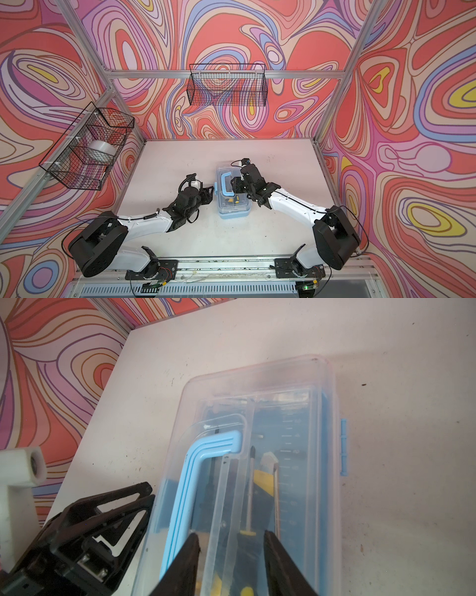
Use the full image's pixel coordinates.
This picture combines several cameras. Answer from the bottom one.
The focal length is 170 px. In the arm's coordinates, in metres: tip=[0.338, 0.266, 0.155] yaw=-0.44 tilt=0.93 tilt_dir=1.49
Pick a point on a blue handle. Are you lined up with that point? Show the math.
Blue handle: at (197, 451)
Going straight down, the gripper lands at: (273, 528)
Error right in the image ≈ -0.036 m
Error up in the image ≈ 0.063 m
Image right, in the arm's axes = (cos(yaw), sin(yaw)) = (cos(-0.44), sin(-0.44)) = (0.905, -0.426)
Image up, in the arm's axes = (-sin(yaw), cos(yaw)) = (0.426, 0.905)
Move = error right × image right + error up × image up = -0.036 × (0.905, -0.426) + 0.063 × (0.426, 0.905) = (-0.006, 0.072) m
Target = tip + move = (0.338, 0.266) + (-0.006, 0.072) = (0.332, 0.338) m
Length of the move = √((-0.006)² + 0.072²) = 0.072 m
Lined up (within 0.02 m)? 0.072 ≥ 0.02, so no
